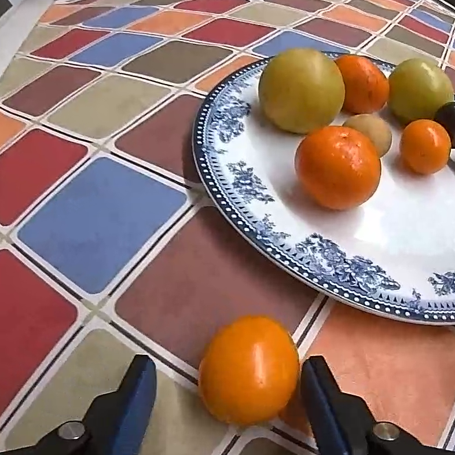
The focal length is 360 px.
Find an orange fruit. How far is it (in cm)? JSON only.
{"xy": [249, 367], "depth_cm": 10.2}
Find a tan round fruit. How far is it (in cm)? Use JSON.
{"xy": [369, 124], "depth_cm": 16.5}
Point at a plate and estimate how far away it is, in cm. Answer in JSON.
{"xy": [446, 247], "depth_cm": 15.2}
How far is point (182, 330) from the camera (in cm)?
13.7
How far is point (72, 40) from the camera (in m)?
0.291
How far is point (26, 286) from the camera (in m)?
0.146
